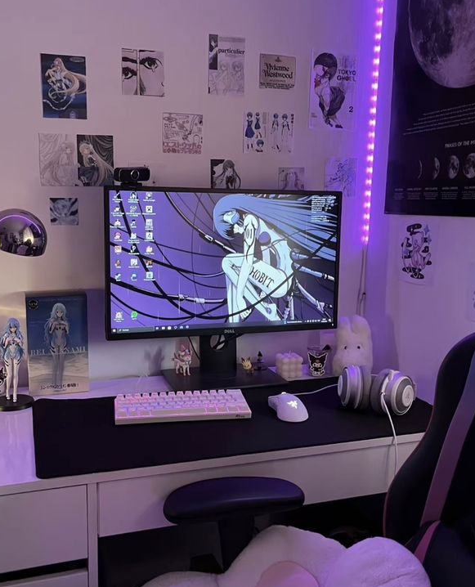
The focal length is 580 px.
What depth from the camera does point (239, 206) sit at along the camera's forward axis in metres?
1.55

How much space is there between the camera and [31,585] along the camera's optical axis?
3.43ft

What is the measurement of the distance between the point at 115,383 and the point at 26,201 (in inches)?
21.3

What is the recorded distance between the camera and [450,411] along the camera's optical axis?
897 millimetres

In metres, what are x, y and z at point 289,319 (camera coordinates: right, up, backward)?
(0.15, -0.07, -1.63)

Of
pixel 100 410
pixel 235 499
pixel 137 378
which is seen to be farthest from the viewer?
pixel 137 378

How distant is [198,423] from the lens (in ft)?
4.24

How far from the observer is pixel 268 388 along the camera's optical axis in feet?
5.09

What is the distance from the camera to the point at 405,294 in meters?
1.71

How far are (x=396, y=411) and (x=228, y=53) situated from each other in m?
1.06

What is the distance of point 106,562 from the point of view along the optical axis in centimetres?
155

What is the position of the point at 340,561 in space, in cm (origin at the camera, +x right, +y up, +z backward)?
(17, -45, -97)

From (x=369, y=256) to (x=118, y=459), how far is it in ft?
3.50

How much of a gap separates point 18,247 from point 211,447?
0.60 metres

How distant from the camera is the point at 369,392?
1393 millimetres

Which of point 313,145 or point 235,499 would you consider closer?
point 235,499

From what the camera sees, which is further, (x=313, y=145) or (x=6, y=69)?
(x=313, y=145)

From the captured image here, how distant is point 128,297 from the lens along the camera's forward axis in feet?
4.85

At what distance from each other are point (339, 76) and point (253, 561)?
1356 mm

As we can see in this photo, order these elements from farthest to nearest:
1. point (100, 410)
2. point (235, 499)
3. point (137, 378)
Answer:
point (137, 378) > point (100, 410) > point (235, 499)

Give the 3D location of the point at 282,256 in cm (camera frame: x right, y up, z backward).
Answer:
(12, 10, -160)

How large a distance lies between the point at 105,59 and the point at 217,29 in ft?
1.06
